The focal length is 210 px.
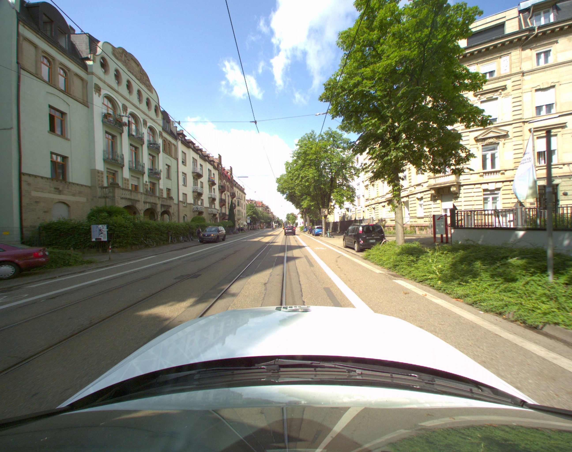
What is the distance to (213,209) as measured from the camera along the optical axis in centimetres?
4935

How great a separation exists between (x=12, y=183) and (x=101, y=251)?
6951 mm

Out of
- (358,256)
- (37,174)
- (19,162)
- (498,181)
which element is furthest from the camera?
(498,181)

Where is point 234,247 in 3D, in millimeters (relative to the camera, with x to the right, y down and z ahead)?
(-4295, 1708, 16463)

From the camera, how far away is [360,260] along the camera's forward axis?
9505 mm

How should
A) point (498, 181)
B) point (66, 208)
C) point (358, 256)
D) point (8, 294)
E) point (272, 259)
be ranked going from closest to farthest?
point (8, 294)
point (272, 259)
point (358, 256)
point (66, 208)
point (498, 181)

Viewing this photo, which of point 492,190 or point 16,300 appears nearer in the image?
point 16,300

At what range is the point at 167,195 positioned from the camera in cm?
3201

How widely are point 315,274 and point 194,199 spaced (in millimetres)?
38417

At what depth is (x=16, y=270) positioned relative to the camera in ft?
24.9

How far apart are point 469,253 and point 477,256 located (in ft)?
1.02

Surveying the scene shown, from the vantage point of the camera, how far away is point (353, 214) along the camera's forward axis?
4732cm

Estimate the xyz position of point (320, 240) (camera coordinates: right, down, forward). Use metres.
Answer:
(3.19, 1.62, 22.40)

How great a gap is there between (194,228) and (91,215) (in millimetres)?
10670

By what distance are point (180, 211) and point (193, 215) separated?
14.1 ft

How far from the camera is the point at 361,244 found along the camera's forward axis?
11.9 meters

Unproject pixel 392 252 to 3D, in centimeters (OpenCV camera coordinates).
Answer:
(404, 107, 847)

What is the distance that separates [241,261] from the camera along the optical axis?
31.3 ft

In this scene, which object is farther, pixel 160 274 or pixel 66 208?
pixel 66 208

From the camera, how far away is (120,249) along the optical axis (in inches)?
565

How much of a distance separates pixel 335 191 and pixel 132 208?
73.0 ft

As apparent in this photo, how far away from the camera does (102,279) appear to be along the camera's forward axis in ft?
22.6

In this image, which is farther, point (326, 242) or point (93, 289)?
point (326, 242)
